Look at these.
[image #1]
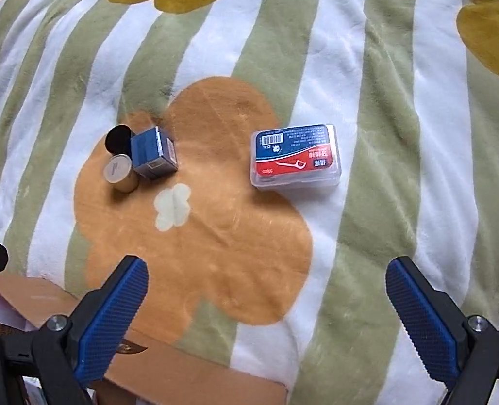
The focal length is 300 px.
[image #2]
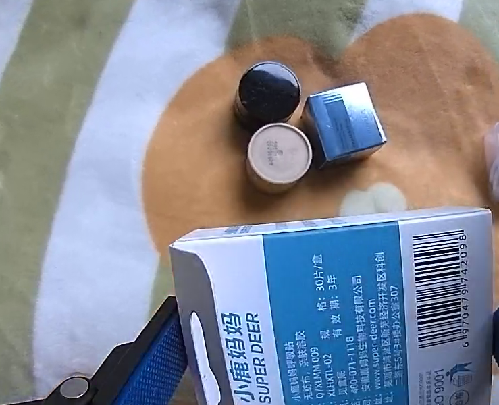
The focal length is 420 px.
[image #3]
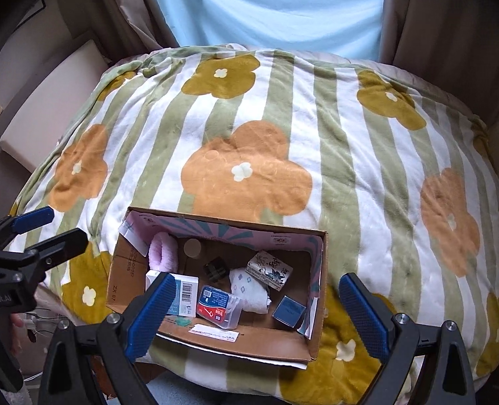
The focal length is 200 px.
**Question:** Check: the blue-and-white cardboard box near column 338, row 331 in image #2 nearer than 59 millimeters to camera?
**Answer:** No.

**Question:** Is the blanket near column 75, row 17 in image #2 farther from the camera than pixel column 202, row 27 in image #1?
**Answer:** No.

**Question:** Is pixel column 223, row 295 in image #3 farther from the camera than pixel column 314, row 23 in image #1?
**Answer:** No.

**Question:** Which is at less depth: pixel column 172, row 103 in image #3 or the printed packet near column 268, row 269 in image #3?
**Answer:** The printed packet near column 268, row 269 in image #3.

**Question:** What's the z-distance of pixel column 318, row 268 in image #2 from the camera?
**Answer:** 94 millimeters.

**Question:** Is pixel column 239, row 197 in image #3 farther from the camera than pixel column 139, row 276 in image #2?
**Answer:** Yes.

